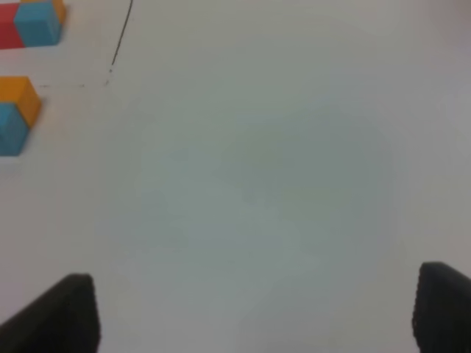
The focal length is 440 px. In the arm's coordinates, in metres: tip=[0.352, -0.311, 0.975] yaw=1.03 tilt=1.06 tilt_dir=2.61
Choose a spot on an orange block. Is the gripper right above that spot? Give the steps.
Orange block: at (18, 99)
Spot straight below the gripper: below the picture
Offset right in the picture ≈ -0.200 m
Offset up in the picture ≈ 0.258 m
Picture right, in the arm's axes = (cos(yaw), sin(yaw)) = (cos(1.03), sin(1.03)) = (0.515, 0.857)
Picture up, in the arm's axes = (-sin(yaw), cos(yaw)) = (-0.857, 0.515)
Move = offset right × picture right + offset up × picture up = -0.200 × (0.515, 0.857) + 0.258 × (-0.857, 0.515) = (-0.324, -0.039) m
Target = tip + move = (0.352, -0.311) + (-0.324, -0.039) = (0.028, -0.350) m
Length of the move = √((-0.324)² + (-0.039)²) = 0.326 m
Lined up (within 0.02 m)? 0.326 ≥ 0.02, so no
